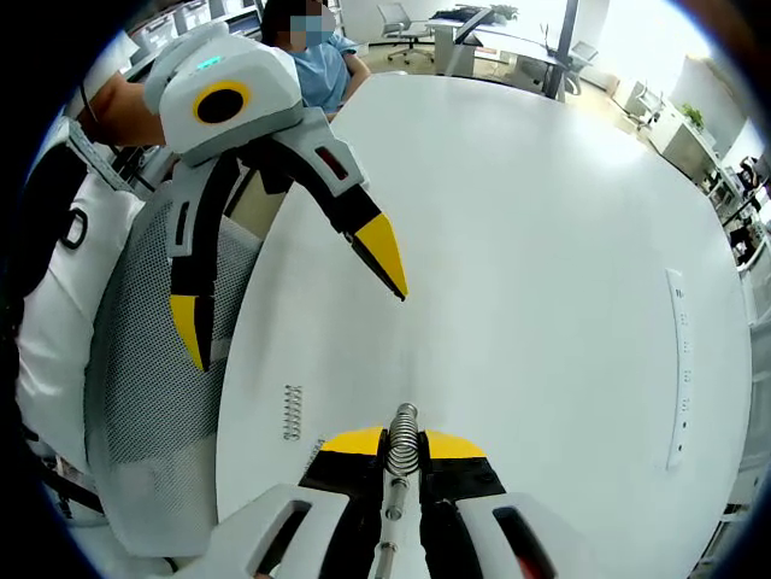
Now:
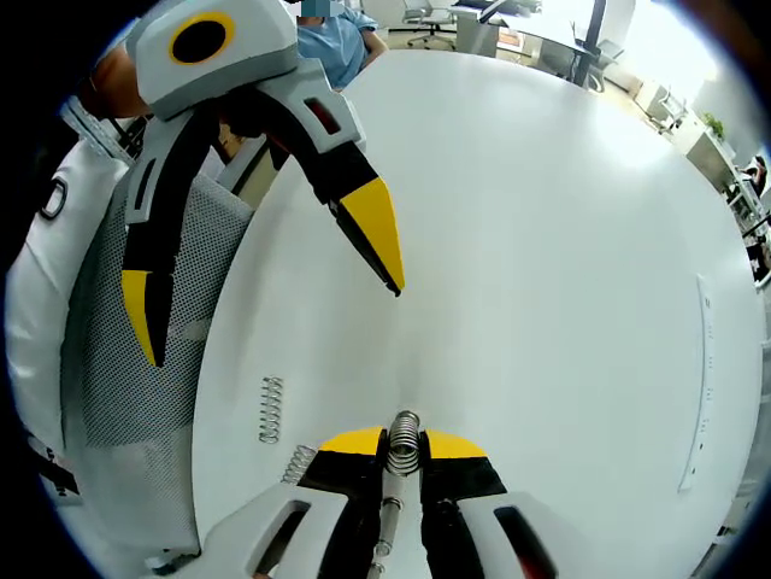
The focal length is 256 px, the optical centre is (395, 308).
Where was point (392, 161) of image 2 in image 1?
[383, 190]
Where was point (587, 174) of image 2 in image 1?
[559, 185]
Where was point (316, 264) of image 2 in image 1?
[324, 286]
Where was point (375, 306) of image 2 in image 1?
[377, 319]
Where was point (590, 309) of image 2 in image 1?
[563, 308]
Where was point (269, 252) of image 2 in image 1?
[281, 277]
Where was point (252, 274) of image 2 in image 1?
[267, 296]
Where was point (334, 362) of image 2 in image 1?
[345, 367]
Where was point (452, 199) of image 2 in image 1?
[437, 223]
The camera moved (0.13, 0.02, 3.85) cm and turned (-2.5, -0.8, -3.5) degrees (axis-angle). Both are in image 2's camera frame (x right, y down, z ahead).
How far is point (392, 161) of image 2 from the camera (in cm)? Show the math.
Match in image 1: (383, 190)
Lens distortion: too large to triangulate
Depth ≈ 22.8 cm
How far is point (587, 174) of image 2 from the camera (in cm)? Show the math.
Match in image 1: (559, 185)
Lens distortion: too large to triangulate
Depth ≈ 20.9 cm
